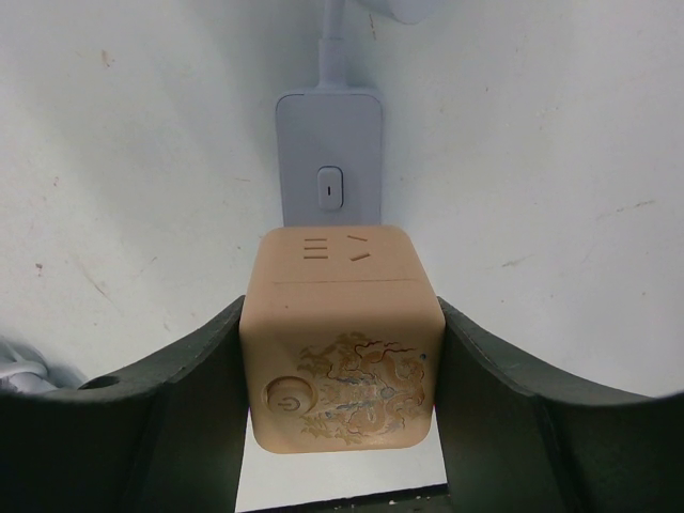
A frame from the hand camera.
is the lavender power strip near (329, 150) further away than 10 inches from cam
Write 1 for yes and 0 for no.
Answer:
0
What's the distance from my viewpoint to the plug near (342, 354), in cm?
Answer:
11.2
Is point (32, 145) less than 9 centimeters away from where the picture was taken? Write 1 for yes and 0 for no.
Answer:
0
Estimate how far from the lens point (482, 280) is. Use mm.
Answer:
219
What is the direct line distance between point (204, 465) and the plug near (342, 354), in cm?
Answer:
4.2
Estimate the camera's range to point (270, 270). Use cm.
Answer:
12.7
